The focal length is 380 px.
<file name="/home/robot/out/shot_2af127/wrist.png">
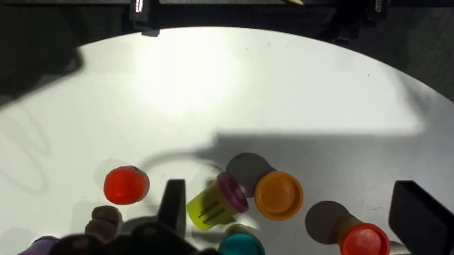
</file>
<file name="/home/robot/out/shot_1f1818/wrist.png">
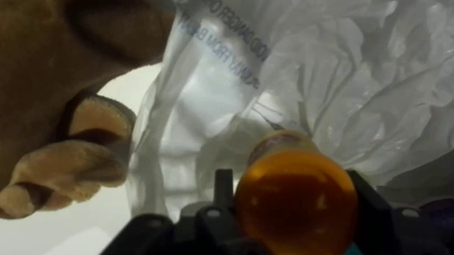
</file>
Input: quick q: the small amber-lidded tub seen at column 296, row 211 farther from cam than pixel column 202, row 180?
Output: no
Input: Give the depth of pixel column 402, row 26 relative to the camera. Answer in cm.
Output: I'd say 18.6 centimetres.
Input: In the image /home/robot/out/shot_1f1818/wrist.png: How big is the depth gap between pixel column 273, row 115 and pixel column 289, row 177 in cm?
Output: I'd say 7.1 centimetres.
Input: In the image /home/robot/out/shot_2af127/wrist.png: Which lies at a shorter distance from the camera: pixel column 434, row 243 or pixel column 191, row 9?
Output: Pixel column 434, row 243, I think.
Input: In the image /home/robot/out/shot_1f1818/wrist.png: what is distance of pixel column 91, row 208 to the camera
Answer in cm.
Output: About 26.6 centimetres from the camera.
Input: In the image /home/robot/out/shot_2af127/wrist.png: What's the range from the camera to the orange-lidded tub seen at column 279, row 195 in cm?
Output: About 40.3 centimetres from the camera.
